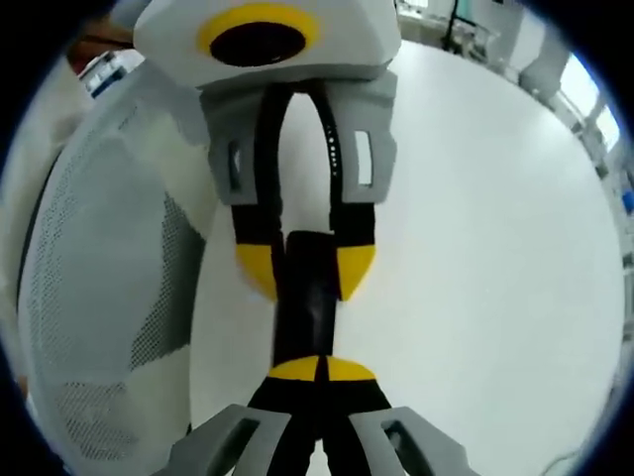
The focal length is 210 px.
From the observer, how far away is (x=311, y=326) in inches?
5.16

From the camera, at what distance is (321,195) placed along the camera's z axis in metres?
0.181

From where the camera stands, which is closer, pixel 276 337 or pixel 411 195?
pixel 276 337

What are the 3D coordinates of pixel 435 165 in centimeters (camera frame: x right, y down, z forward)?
(12.3, -9.2, 18.3)

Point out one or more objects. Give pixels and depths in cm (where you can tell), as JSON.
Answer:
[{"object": "grey mesh chair", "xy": [100, 258]}, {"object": "remote", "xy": [310, 298], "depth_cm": 13.6}, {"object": "white table", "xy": [476, 248], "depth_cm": 15.7}]

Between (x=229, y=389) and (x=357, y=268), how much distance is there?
150mm

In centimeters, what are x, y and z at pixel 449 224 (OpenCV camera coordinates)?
(12.0, -2.5, 16.5)

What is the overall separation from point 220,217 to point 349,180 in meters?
0.136

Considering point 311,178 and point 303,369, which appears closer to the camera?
point 303,369

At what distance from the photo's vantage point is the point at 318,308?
0.443 ft

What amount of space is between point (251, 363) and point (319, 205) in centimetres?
14.5

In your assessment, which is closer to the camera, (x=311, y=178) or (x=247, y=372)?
(x=247, y=372)

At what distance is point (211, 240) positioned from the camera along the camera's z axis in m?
0.174

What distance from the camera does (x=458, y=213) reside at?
167 millimetres

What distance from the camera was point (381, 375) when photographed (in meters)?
0.139

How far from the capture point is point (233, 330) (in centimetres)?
15.4

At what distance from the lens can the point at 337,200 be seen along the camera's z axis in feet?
0.333

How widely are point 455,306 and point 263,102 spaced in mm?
196
